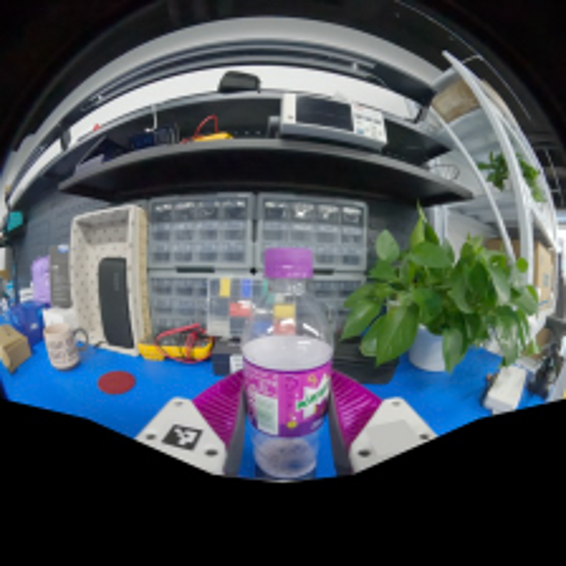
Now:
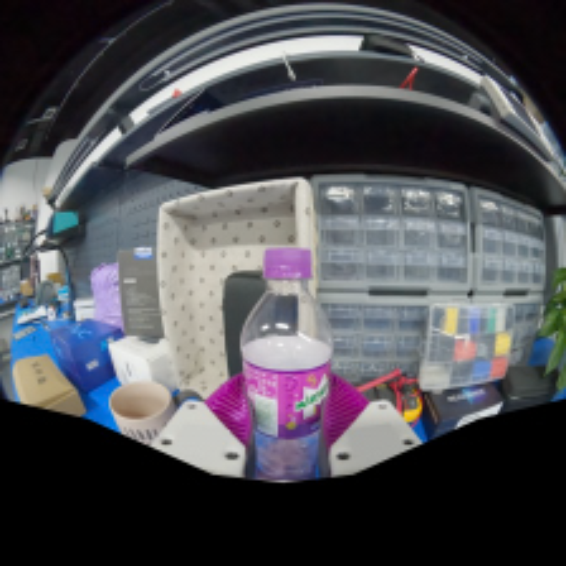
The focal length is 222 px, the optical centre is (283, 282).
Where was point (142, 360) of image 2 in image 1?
[60, 316]
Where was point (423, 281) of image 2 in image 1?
[210, 262]
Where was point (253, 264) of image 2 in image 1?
[117, 254]
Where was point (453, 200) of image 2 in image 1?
[238, 205]
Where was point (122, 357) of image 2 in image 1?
[50, 317]
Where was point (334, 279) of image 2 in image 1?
[157, 262]
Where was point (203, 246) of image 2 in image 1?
[94, 243]
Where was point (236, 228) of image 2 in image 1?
[110, 232]
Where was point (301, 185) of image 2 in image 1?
[132, 209]
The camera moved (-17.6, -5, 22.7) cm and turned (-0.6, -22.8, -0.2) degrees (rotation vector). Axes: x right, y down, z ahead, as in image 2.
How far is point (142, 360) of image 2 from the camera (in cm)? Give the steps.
Same point in image 1: (60, 316)
Lens distortion: too large to triangulate
Estimated depth ≈ 29.7 cm
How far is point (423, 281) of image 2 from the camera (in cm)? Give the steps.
Same point in image 1: (210, 262)
Lens distortion: too large to triangulate
Estimated depth ≈ 29.0 cm
